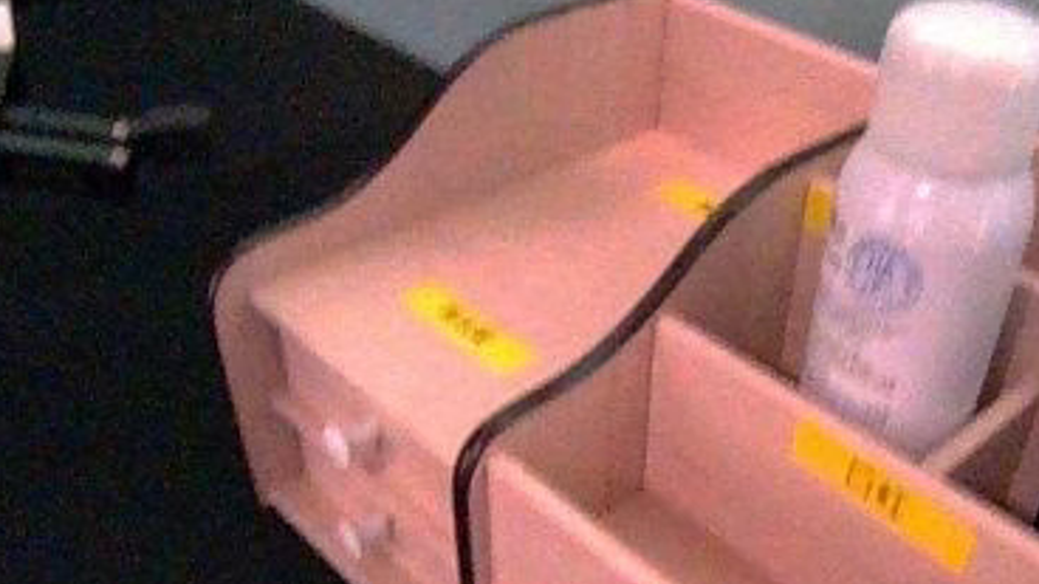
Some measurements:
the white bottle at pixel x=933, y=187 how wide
That'd be about 42 millimetres.
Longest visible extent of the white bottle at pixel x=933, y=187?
My estimate is 98 millimetres.
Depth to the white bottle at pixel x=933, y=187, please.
Its depth is about 229 millimetres.
